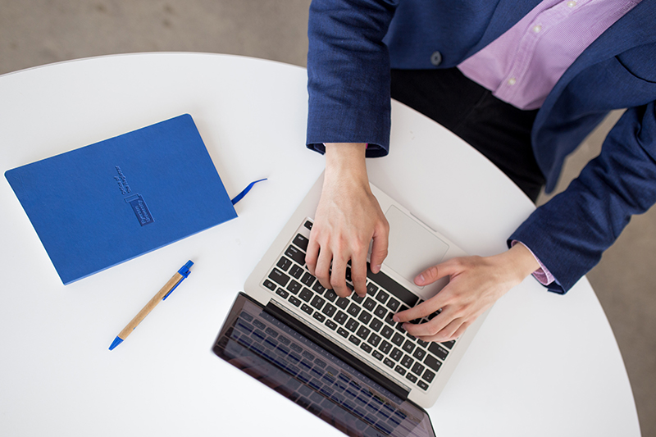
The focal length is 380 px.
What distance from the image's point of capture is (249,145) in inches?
27.1

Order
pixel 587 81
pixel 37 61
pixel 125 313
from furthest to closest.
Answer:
pixel 37 61 > pixel 587 81 > pixel 125 313

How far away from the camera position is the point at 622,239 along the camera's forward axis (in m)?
1.47

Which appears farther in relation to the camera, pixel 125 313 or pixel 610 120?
pixel 610 120

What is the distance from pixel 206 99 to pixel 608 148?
788 mm

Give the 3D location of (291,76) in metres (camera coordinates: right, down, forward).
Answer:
(-0.07, -0.27, 0.72)

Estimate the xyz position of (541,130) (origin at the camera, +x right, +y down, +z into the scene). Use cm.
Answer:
(49, -20, 87)

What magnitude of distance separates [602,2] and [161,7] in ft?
4.32

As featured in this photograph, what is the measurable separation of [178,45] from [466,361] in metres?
1.33

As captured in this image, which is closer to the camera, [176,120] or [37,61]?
[176,120]

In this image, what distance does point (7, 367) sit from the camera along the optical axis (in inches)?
23.7

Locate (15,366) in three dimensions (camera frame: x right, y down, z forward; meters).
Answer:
(-0.49, 0.23, 0.60)

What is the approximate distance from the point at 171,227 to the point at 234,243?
0.35 ft

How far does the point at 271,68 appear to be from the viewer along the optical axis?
71 centimetres

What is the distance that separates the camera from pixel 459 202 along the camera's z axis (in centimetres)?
73

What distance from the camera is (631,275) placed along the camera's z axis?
1467mm

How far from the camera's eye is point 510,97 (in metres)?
0.89

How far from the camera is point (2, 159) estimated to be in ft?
2.07

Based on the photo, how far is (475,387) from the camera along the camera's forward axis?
0.69 meters

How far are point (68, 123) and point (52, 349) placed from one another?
0.37 m

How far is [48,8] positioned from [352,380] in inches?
60.6

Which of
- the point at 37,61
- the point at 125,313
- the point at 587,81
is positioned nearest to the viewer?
the point at 125,313

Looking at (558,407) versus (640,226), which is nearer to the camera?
(558,407)
